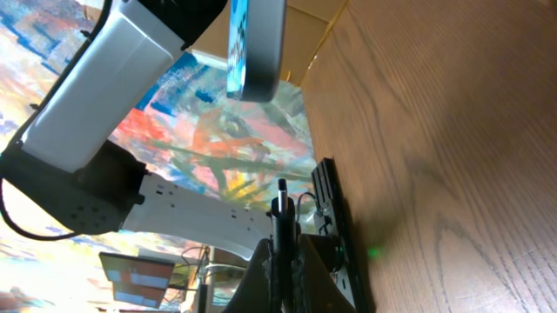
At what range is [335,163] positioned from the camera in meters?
0.598

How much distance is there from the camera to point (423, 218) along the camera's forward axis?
36.8 centimetres

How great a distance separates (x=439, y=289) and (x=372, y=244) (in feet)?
0.415

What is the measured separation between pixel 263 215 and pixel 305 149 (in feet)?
2.336

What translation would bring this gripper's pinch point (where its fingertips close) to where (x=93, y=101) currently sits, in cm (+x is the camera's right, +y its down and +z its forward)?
(-15.8, -8.2, 14.8)

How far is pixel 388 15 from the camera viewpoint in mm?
526

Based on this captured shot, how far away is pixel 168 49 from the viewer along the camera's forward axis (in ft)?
0.741

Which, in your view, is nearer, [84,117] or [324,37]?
[84,117]

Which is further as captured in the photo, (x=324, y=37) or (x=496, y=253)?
(x=324, y=37)

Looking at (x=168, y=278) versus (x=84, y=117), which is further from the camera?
(x=168, y=278)

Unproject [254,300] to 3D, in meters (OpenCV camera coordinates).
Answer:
(-0.005, 0.032, 0.061)

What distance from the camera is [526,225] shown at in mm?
262

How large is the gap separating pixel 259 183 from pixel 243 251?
2.928ft

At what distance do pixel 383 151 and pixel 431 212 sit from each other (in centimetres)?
13.5

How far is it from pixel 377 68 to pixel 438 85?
0.516 ft

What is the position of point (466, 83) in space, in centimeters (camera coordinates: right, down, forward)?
(23.8, -9.0, 35.0)

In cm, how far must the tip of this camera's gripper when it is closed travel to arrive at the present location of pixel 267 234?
34.0

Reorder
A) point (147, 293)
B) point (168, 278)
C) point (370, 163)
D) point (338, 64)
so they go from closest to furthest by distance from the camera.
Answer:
point (370, 163), point (338, 64), point (168, 278), point (147, 293)

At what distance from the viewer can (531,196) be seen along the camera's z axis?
263 mm

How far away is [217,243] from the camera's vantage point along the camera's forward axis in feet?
1.290

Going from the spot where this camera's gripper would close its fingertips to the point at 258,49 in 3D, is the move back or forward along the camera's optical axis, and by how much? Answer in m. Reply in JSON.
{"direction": "back", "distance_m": 0.044}

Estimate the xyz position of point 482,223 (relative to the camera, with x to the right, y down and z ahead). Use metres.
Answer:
(0.220, 0.073, 0.298)

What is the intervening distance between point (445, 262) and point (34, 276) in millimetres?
2681

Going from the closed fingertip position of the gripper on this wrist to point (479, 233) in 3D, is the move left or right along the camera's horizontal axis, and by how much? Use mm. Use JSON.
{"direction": "right", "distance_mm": 217}

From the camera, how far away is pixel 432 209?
1.177 ft

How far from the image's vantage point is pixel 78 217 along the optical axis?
299mm

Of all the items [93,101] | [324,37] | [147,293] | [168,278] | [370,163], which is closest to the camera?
[93,101]
